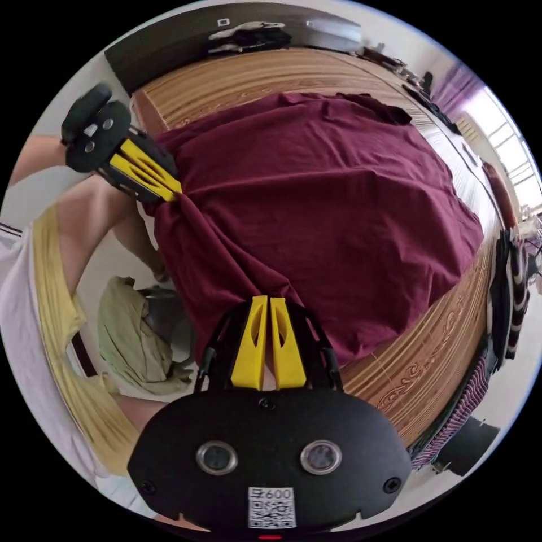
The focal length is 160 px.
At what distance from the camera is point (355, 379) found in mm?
215

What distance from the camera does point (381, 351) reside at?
0.729 ft

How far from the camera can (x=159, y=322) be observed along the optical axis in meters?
0.57

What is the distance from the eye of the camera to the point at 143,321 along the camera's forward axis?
19.14 inches

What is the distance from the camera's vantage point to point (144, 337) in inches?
18.06

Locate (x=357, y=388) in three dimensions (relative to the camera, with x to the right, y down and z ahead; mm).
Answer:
(148, 191, 209)

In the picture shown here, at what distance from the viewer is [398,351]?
214 millimetres

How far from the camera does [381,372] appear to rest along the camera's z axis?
20.9cm

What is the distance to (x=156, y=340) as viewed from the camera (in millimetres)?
511

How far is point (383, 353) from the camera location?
22.0cm
